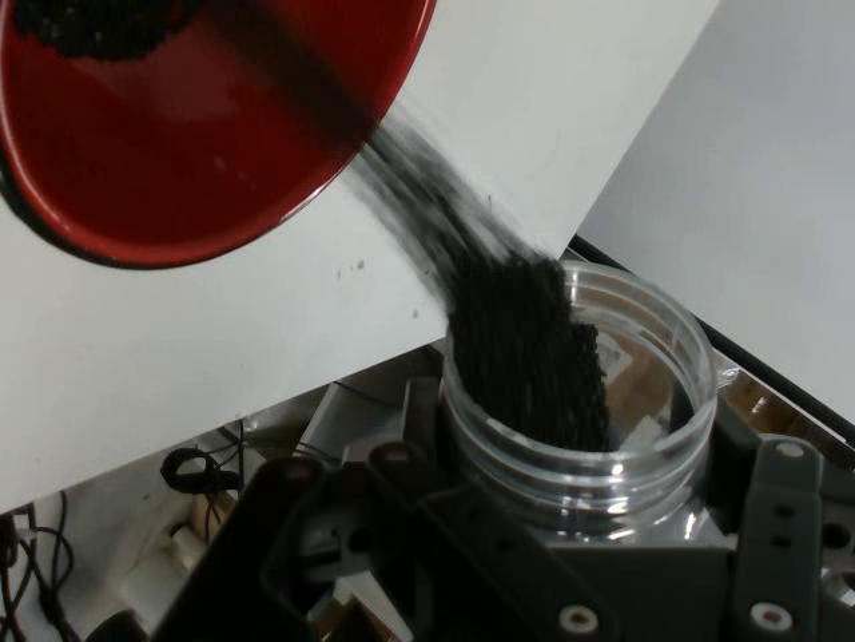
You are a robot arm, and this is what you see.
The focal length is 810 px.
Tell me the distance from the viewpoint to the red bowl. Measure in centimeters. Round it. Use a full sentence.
The red bowl is at a depth of 27 cm.
